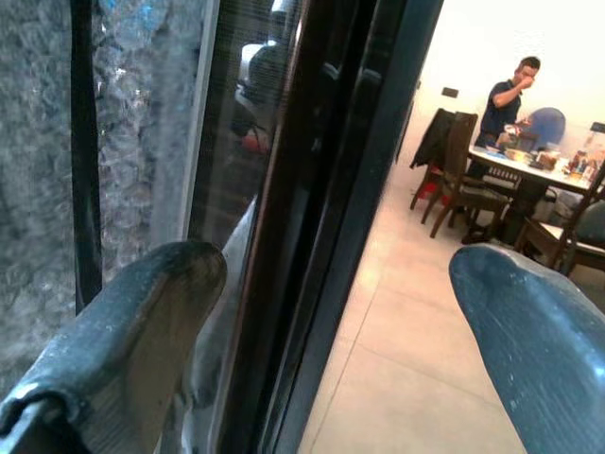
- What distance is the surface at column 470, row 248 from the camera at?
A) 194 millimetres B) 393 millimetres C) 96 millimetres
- C
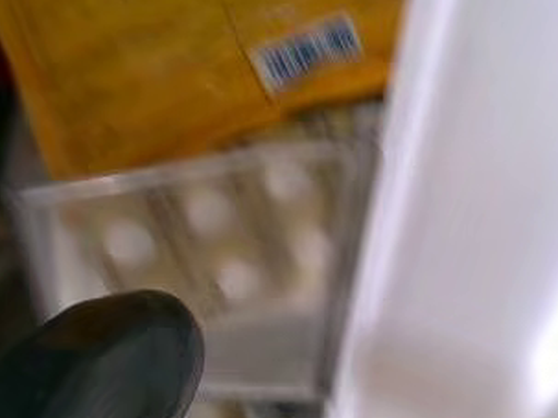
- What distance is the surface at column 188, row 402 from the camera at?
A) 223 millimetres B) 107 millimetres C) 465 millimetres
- B
